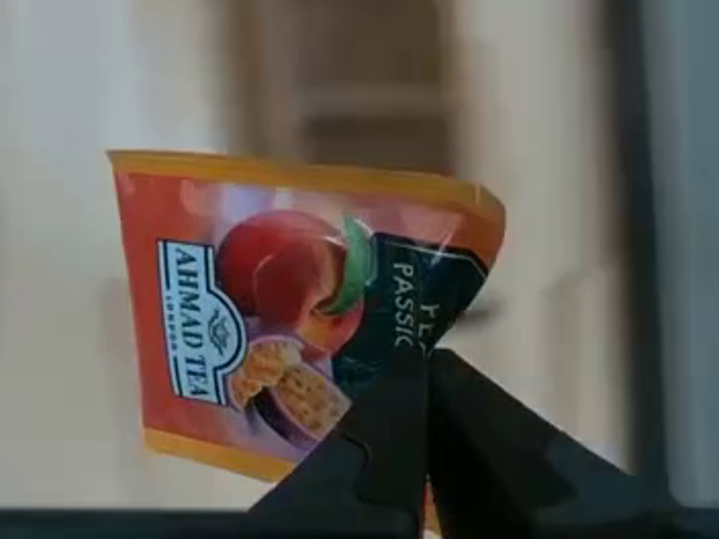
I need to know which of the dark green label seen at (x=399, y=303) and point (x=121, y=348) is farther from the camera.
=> Out of the dark green label seen at (x=399, y=303) and point (x=121, y=348), the one further from the camera is point (x=121, y=348).
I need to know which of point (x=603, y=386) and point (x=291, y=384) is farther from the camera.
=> Out of point (x=603, y=386) and point (x=291, y=384), the one further from the camera is point (x=603, y=386).
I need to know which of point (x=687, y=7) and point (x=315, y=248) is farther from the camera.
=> Out of point (x=687, y=7) and point (x=315, y=248), the one further from the camera is point (x=687, y=7).
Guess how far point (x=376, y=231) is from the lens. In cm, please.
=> Point (x=376, y=231) is at a depth of 10.6 centimeters.
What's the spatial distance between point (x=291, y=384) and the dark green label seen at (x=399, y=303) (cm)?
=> Point (x=291, y=384) and the dark green label seen at (x=399, y=303) are 2.7 centimeters apart.
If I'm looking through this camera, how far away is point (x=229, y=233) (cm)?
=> From the viewpoint of this photo, point (x=229, y=233) is 11.4 centimeters away.
